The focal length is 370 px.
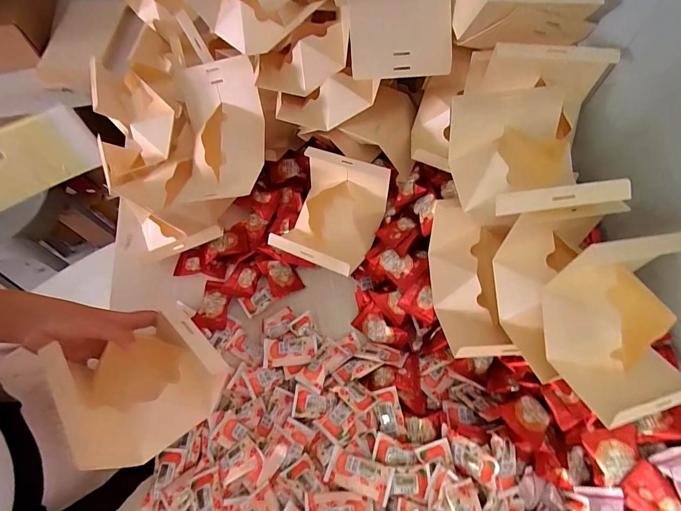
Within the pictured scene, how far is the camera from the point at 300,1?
606mm

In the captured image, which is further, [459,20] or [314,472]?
[459,20]

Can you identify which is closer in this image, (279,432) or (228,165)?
(279,432)

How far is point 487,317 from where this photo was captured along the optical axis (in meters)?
0.433

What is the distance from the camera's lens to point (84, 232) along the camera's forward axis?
4.082 ft

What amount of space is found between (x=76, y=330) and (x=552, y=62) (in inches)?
22.92

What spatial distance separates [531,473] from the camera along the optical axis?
0.406m

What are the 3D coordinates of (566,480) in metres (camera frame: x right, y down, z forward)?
(0.248, 0.247, 0.402)

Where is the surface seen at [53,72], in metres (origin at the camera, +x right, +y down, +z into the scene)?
(-0.613, -0.390, 0.780)

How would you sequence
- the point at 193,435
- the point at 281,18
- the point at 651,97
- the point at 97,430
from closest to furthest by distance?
1. the point at 97,430
2. the point at 651,97
3. the point at 193,435
4. the point at 281,18

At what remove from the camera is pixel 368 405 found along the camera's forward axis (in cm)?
46.1

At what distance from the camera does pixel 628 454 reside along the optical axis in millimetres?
381

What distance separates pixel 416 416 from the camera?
1.549 ft

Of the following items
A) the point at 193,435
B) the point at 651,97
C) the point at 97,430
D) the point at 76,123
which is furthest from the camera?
the point at 76,123

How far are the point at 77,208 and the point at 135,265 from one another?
0.730m

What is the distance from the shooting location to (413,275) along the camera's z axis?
1.673 feet

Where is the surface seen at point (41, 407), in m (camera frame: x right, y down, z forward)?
(-0.307, 0.156, 0.375)

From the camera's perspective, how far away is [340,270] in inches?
19.04

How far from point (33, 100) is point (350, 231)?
0.777 meters

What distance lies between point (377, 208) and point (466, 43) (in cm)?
23.5

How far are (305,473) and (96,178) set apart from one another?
105.3 cm

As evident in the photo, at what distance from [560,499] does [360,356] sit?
0.905 feet
